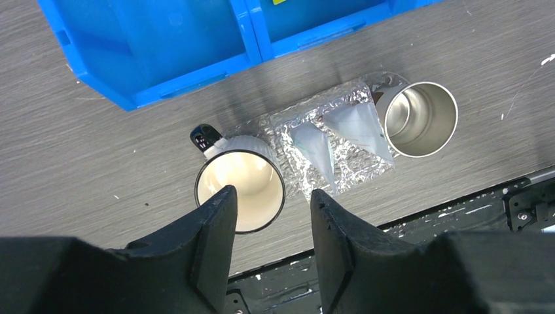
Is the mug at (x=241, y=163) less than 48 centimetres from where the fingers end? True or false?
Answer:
true
